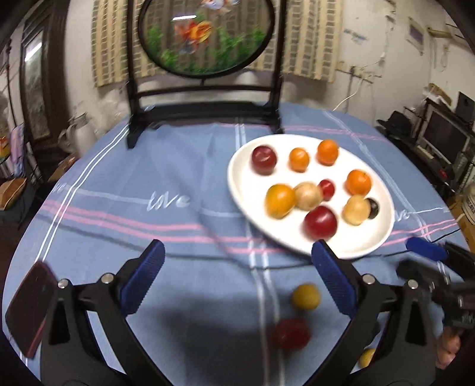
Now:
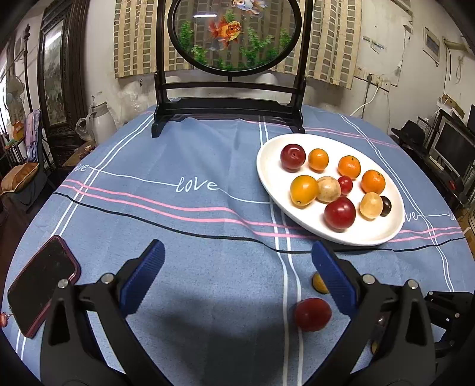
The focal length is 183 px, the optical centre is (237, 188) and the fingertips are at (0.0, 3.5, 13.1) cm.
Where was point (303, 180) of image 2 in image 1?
[278, 190]
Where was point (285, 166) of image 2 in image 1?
[261, 173]
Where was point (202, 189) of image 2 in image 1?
[174, 204]
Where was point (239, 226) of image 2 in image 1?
[211, 245]
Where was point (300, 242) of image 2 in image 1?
[278, 257]
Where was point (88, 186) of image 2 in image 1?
[66, 206]
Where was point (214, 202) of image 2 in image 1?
[185, 218]
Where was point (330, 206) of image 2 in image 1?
[309, 215]
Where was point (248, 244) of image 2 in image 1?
[220, 264]
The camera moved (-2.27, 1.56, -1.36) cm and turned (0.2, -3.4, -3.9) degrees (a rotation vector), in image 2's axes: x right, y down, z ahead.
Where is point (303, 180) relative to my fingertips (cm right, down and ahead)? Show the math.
In image 1: (278, 190)
Lens distortion: too large to triangulate
Depth ~ 21.4 cm
Right of the camera ~ 8.1 cm
Down from the camera ~ -0.9 cm
Offset = (right, down, depth) - fingertips = (8.1, -0.9, 21.4) - (0.0, 3.5, 13.1) = (8.1, -4.4, 8.3) cm
Would the fingertips close on that exact spot? no
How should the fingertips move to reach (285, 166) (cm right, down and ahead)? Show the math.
In image 1: (261, 173)
Lens distortion: too large to triangulate
Depth ~ 28.0 cm
Right of the camera ~ 7.5 cm
Down from the camera ~ -3.4 cm
Offset = (right, down, depth) - fingertips = (7.5, -3.4, 28.0) - (0.0, 3.5, 13.1) = (7.5, -6.9, 14.9) cm
Would the fingertips close on that exact spot? no
